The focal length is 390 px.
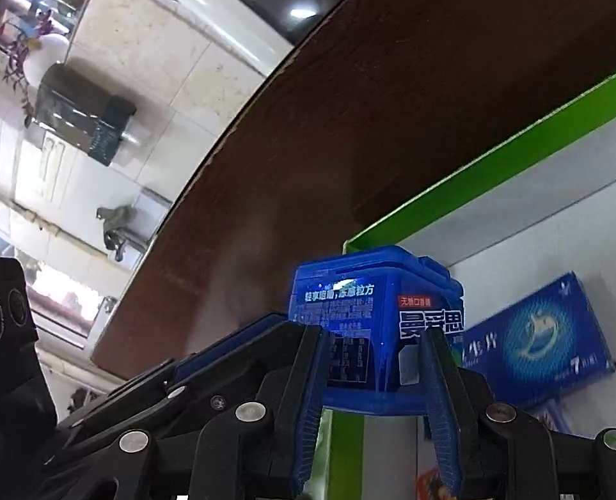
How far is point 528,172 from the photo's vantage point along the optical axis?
7.01 inches

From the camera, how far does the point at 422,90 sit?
0.575 ft

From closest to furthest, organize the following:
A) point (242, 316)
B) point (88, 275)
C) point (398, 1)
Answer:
point (398, 1) < point (242, 316) < point (88, 275)

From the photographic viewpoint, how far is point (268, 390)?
92mm

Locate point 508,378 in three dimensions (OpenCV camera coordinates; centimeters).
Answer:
(9.5, 6.4, 16.7)

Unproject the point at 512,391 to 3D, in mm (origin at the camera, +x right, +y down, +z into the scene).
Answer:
(95, 69, 161)

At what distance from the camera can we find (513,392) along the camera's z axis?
0.161 metres

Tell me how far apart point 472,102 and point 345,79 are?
65 millimetres

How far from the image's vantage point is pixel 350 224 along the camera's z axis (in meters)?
0.256

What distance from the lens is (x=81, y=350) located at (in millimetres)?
2134

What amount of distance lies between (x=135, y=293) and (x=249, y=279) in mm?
141

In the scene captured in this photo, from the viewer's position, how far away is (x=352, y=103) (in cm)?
18.8

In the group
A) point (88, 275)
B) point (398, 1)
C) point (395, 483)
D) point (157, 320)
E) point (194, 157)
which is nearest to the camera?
point (398, 1)

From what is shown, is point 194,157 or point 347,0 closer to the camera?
point 347,0

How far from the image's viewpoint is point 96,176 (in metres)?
0.971

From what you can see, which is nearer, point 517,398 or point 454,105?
point 517,398

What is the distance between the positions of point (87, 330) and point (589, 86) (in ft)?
8.143

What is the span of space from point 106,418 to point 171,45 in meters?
0.753

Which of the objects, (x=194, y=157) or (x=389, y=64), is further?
(x=194, y=157)

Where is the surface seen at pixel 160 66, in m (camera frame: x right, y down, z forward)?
(-0.321, -0.375, 0.722)

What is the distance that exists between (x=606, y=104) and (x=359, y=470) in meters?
0.221

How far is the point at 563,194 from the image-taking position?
0.603 feet

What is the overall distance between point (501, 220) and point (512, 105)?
7.1 centimetres
